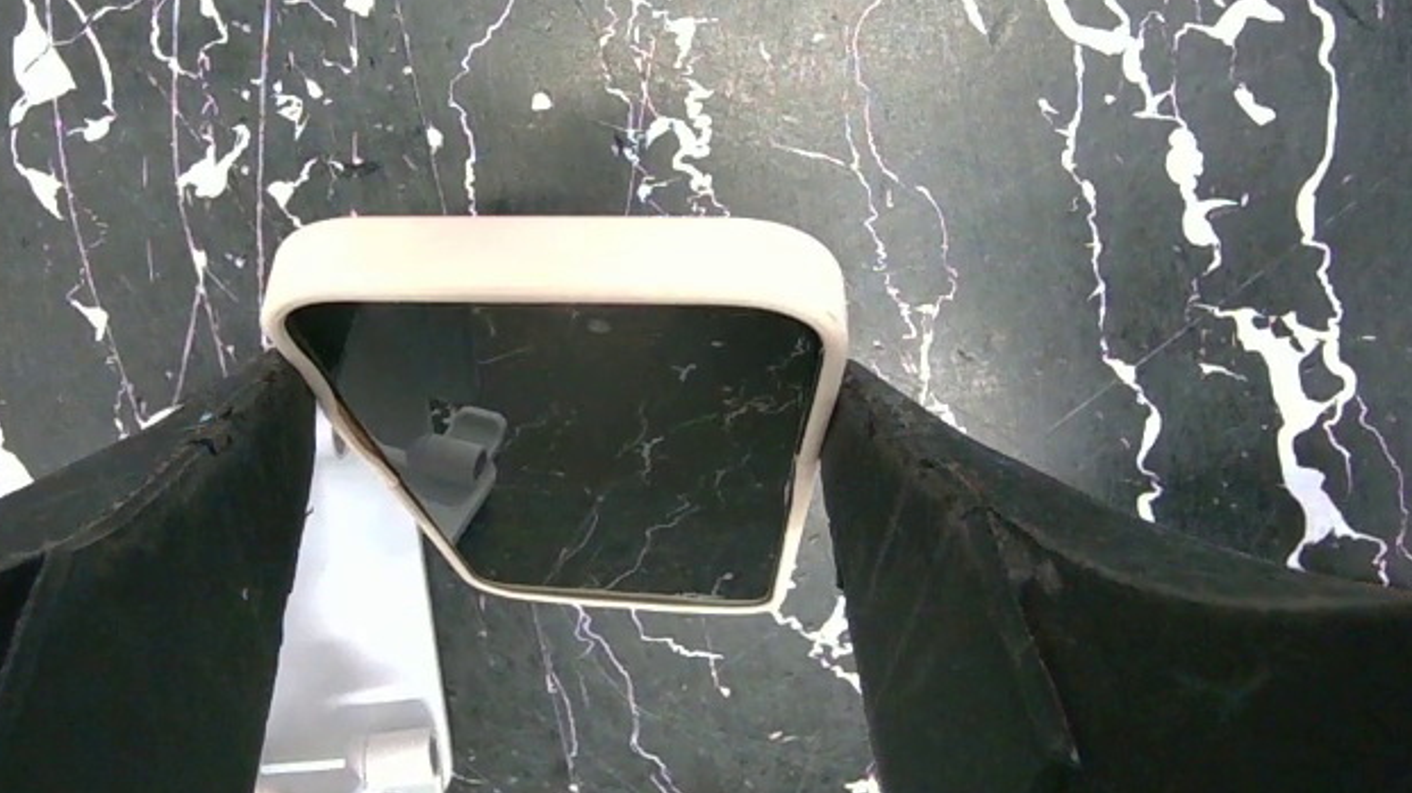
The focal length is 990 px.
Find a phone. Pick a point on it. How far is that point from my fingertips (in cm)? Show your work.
Where the fingertips would meet: at (569, 381), depth: about 14.9 cm
Phone: at (571, 369), depth: about 12.5 cm
Ahead = object depth - fingertip depth = 12.5 - 14.9 = -2.4 cm
Right of the fingertips: about 0.1 cm
Down from the fingertips: about -0.4 cm
Total distance = sqrt(ahead^2 + right^2 + down^2) = sqrt((-2.4)^2 + 0.1^2 + (-0.4)^2) = 2.4 cm
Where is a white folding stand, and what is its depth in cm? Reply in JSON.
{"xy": [358, 719], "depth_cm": 24.7}
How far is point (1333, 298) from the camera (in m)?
0.233
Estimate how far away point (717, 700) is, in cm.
25.1
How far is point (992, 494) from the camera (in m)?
0.092
